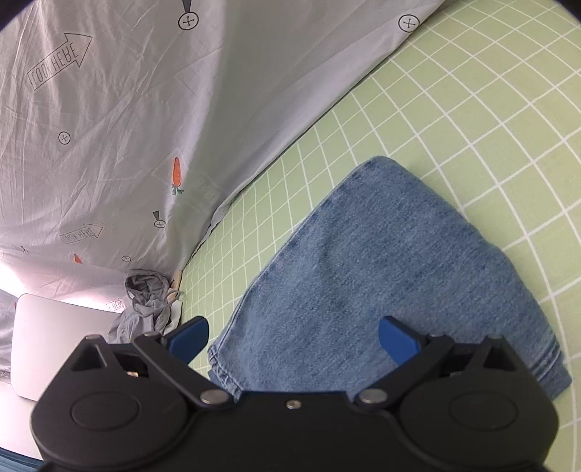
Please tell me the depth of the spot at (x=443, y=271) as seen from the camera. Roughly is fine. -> Approx. 14 centimeters
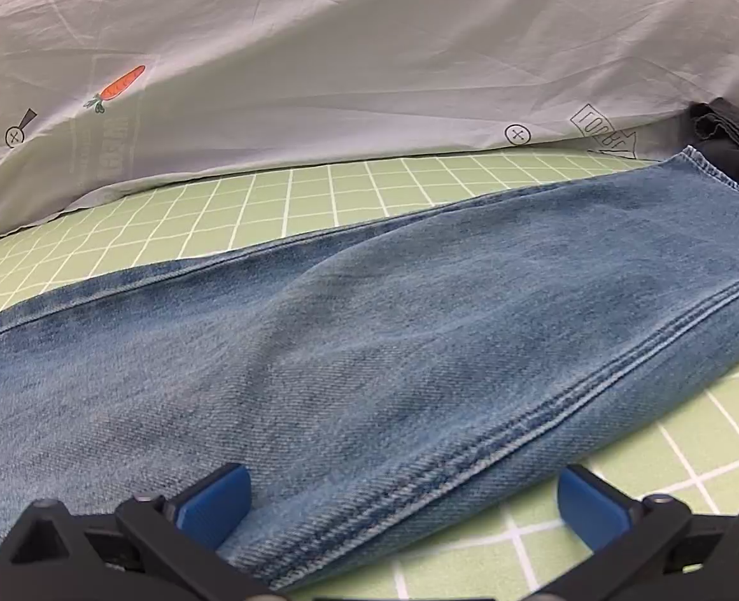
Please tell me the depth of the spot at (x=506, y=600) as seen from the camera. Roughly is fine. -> Approx. 11 centimeters
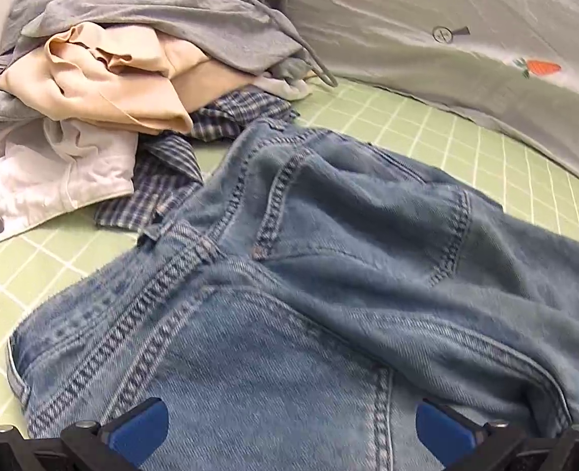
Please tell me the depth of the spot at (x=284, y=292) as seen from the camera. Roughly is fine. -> Approx. 21 centimeters
